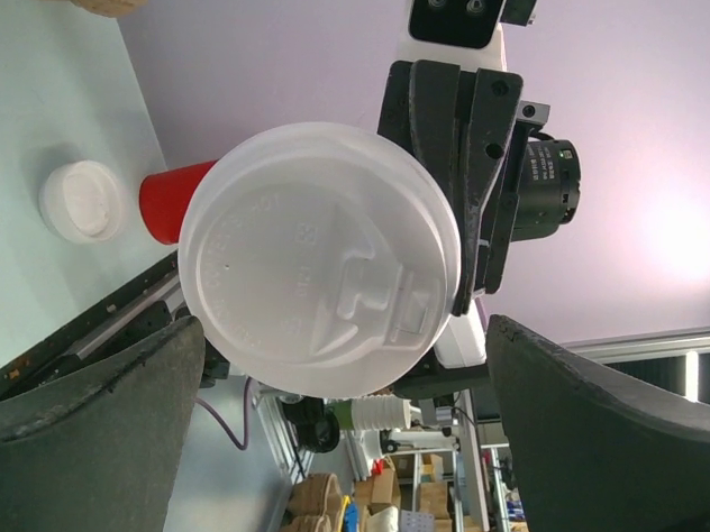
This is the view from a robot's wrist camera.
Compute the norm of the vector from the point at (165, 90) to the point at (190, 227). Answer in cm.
Somewhere around 74.1 cm.
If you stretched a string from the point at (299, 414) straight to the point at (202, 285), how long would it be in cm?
Close to 95.4 cm.
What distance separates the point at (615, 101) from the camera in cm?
That's 67.7 cm.
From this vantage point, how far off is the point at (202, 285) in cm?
It's 14.4 cm away.
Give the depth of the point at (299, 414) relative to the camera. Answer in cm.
Roughly 104.0 cm from the viewpoint.
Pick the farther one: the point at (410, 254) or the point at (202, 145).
The point at (202, 145).
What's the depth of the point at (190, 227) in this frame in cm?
About 13.7 cm.
